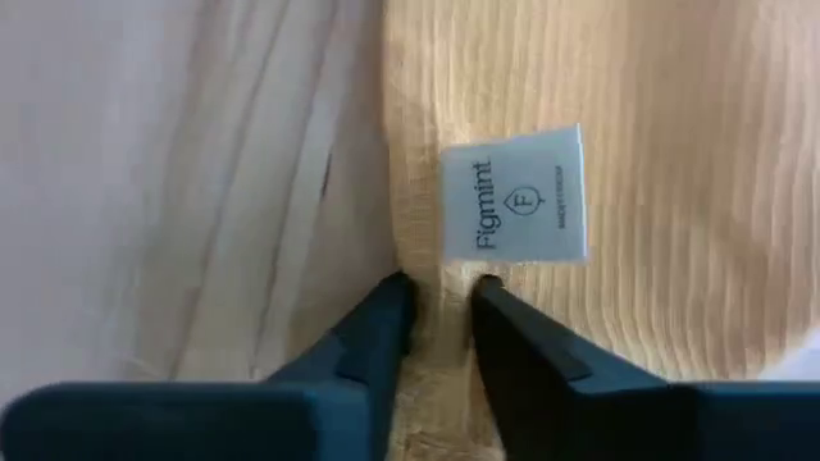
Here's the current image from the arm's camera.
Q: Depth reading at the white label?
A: 10.1 cm
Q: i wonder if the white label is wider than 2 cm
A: yes
